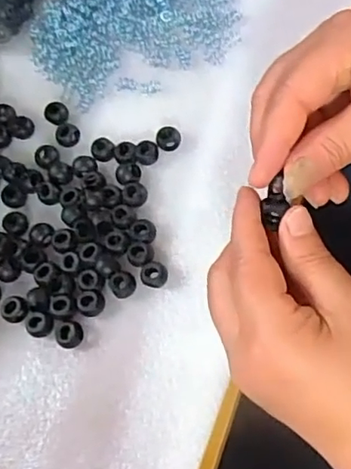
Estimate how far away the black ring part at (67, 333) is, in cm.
36.9
